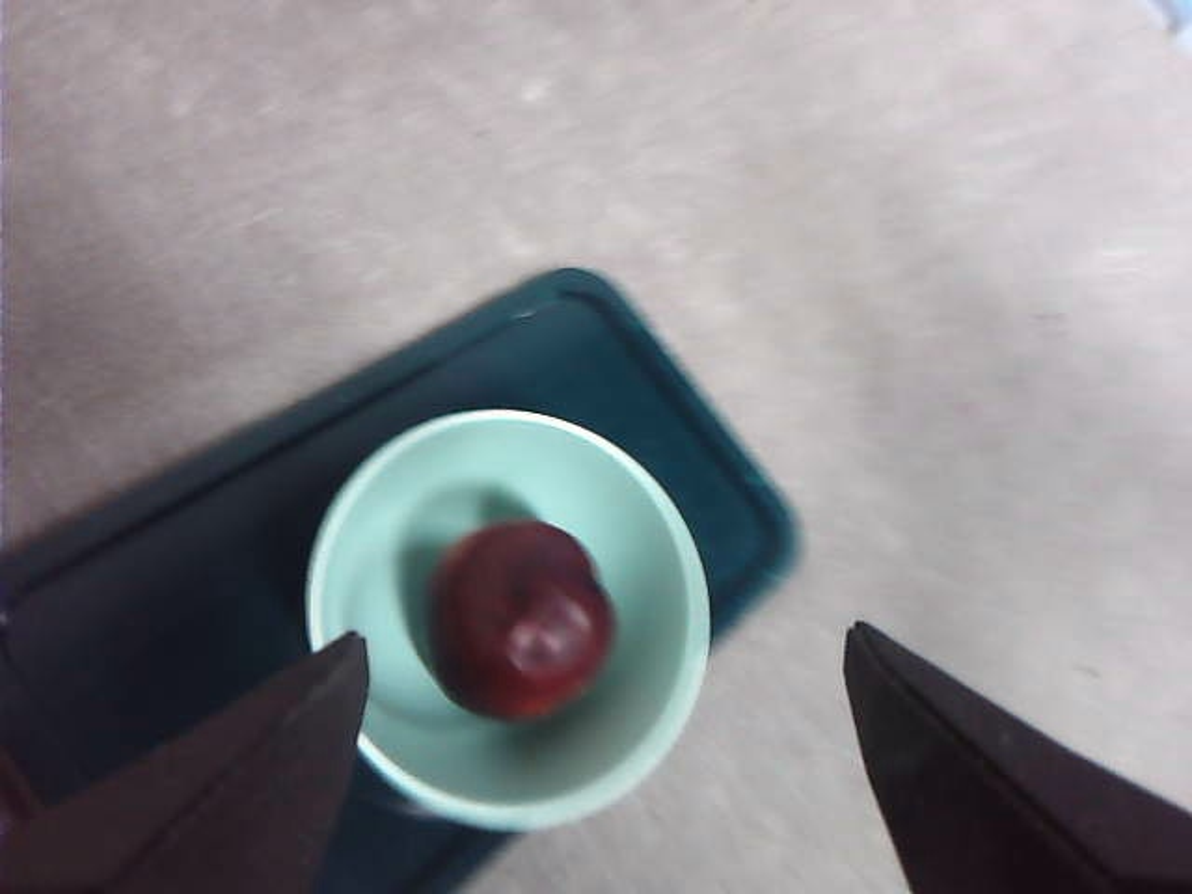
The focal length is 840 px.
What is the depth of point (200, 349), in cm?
30.7
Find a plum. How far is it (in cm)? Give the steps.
Pixel: (524, 621)
Endpoints: (503, 522), (538, 716)
Span in pixels = √((538 - 503)² + (716 - 522)²) = 197 px
True span ≈ 6.2 cm
Distance from the camera = focal length · true span / span in pixels = 840 · 6.2 / 197 = 26.4 cm
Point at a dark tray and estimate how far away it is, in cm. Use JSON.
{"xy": [112, 617], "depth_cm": 26.5}
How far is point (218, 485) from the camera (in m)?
0.291
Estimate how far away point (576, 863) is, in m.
0.292
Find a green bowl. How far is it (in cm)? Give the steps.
Pixel: (643, 747)
Endpoints: (425, 423), (600, 808)
Span in pixels = √((600 - 425)² + (808 - 423)²) = 423 px
True span ≈ 12.7 cm
Distance from the camera = focal length · true span / span in pixels = 840 · 12.7 / 423 = 25.2 cm
